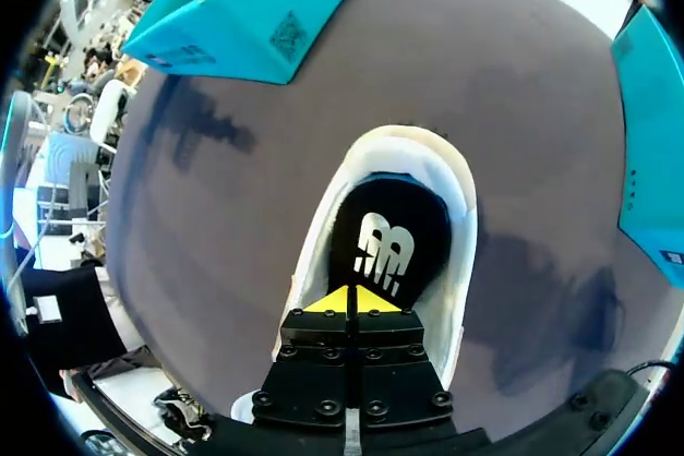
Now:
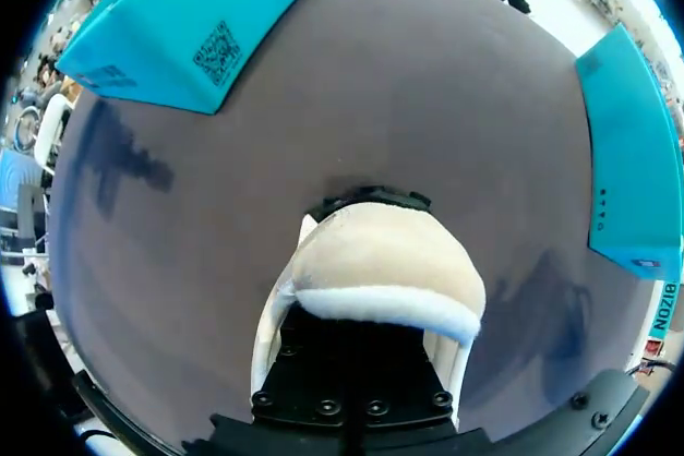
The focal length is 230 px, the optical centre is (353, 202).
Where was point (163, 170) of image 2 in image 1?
[239, 130]
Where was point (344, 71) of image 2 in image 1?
[396, 52]
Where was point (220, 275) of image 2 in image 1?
[284, 214]
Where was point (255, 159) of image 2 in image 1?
[322, 121]
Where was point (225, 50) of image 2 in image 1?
[294, 34]
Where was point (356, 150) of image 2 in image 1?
[405, 115]
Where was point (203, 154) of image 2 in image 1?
[277, 116]
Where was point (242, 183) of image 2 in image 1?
[311, 139]
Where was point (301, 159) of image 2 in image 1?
[360, 121]
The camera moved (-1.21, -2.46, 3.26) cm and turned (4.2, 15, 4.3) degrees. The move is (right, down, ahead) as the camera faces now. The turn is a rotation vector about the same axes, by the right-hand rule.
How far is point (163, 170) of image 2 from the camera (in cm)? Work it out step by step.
Match in image 1: (239, 130)
Lens distortion: too large to triangulate
Depth: about 16.0 cm
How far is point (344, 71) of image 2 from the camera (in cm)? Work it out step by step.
Match in image 1: (396, 52)
Lens distortion: too large to triangulate
Depth: about 16.9 cm
